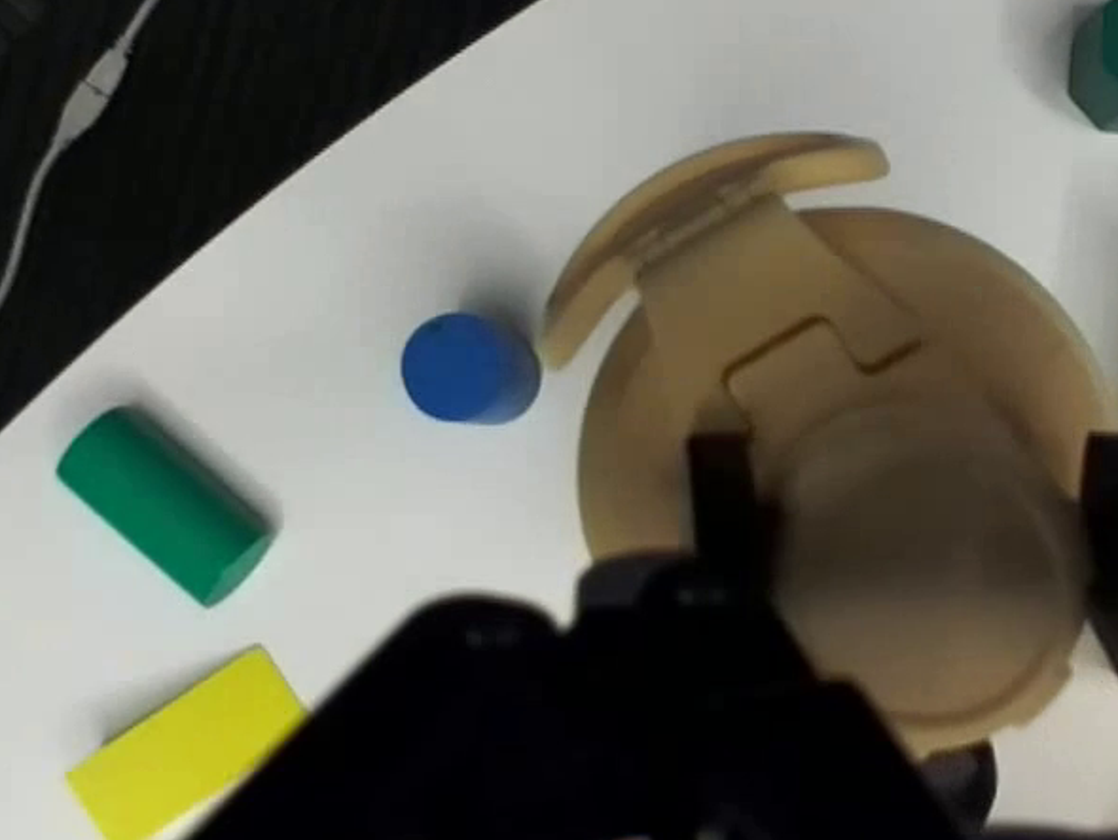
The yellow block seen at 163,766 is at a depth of 16.4 inches.
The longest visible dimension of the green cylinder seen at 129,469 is 2.6 inches.
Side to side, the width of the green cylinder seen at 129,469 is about 1.2 inches.
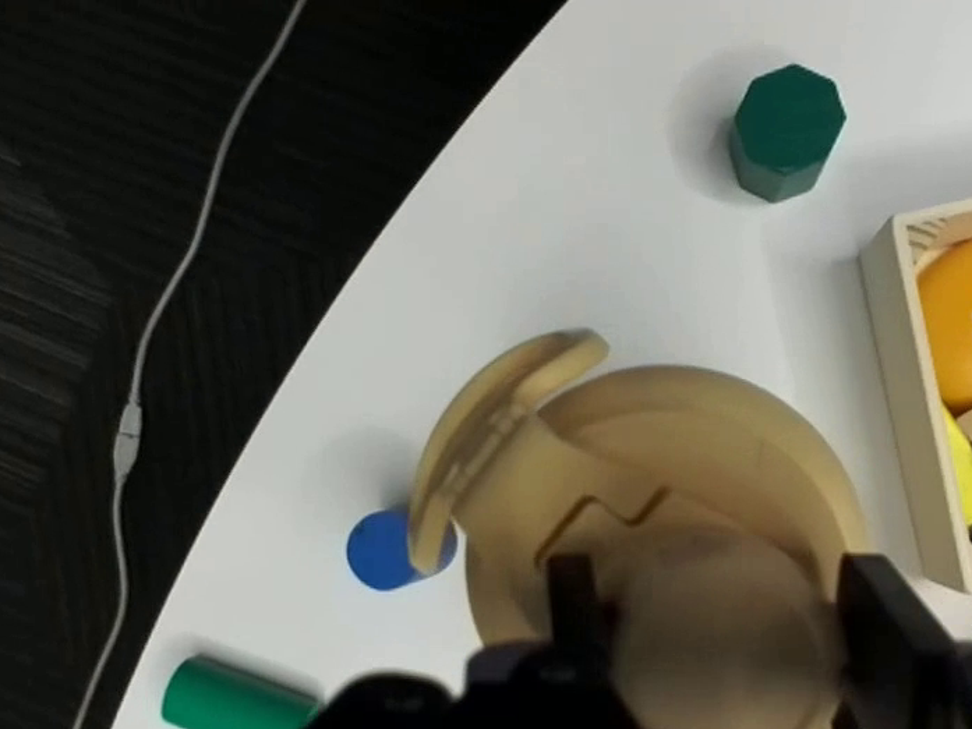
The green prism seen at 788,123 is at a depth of 14.6 inches.
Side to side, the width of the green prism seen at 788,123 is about 1.4 inches.
